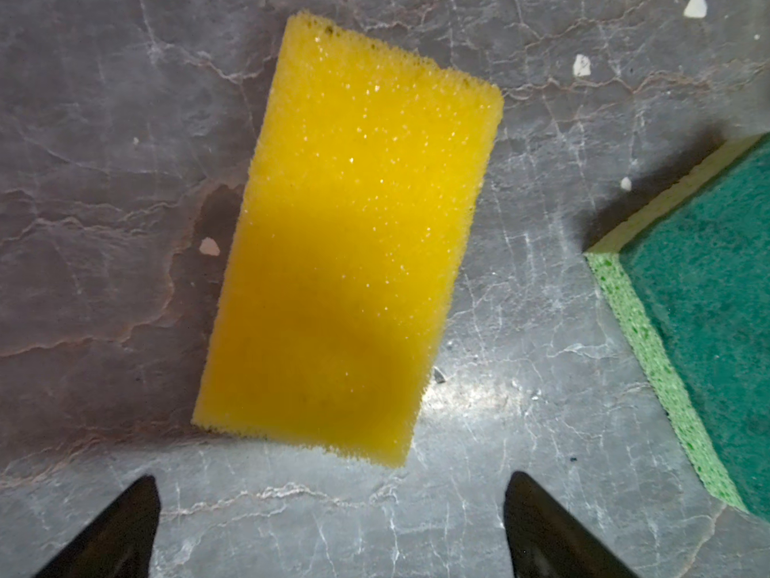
Operator: With x increasing to the right across the image, is the x-coordinate of the yellow sponge at pixel column 379, row 127 greater than that of the dark green sponge at pixel column 724, row 278? Format: JSON
Robot: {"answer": "no"}
Operator: If the column index for the yellow sponge at pixel column 379, row 127 were accidentally copied from the dark green sponge at pixel column 724, row 278, would it be too large or too small, with columns numbered left to right? Format: JSON
Robot: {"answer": "too large"}
